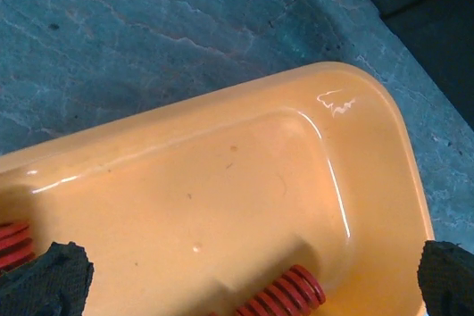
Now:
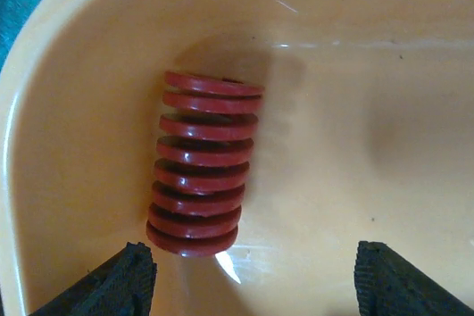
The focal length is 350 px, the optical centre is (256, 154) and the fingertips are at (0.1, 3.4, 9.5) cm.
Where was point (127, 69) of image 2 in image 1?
out of view
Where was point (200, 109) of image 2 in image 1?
out of view
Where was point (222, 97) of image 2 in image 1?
[1, 239]
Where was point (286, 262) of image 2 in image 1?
out of view
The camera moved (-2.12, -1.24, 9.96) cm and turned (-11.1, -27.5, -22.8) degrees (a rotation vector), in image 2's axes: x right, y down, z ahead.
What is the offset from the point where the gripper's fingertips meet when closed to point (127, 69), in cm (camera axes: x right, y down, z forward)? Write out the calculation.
In image 1: out of view, so can't triangulate
Estimated depth ≈ 9.4 cm
Right of the camera = (x - centre x) * depth / focal length = (127 - 256) * 9.4 / 350 = -3.5 cm
Down from the camera = (y - centre y) * depth / focal length = (69 - 154) * 9.4 / 350 = -2.3 cm
Offset = (right, down, depth) - fingertips = (-3.5, -2.3, 9.4) - (0.1, 3.4, 9.5) = (-3.6, -5.7, -0.1) cm
Between the fingers? no
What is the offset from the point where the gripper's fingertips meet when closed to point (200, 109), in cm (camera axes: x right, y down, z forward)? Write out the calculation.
In image 1: out of view, so can't triangulate
Estimated depth ≈ 10.0 cm
Right of the camera = (x - centre x) * depth / focal length = (200 - 256) * 10.0 / 350 = -1.6 cm
Down from the camera = (y - centre y) * depth / focal length = (109 - 154) * 10.0 / 350 = -1.3 cm
Offset = (right, down, depth) - fingertips = (-1.6, -1.3, 10.0) - (0.1, 3.4, 9.5) = (-1.7, -4.7, 0.5) cm
Between the fingers? no
